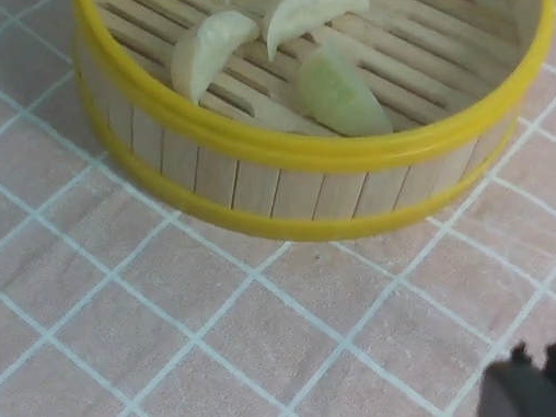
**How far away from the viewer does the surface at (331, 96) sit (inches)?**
approximately 18.0 in

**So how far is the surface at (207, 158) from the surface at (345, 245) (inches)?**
approximately 3.1 in

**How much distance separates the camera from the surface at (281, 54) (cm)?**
approximately 48.0 cm

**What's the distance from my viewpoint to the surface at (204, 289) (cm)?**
approximately 43.0 cm

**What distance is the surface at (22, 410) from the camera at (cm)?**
approximately 38.9 cm

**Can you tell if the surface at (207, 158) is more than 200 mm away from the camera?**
yes

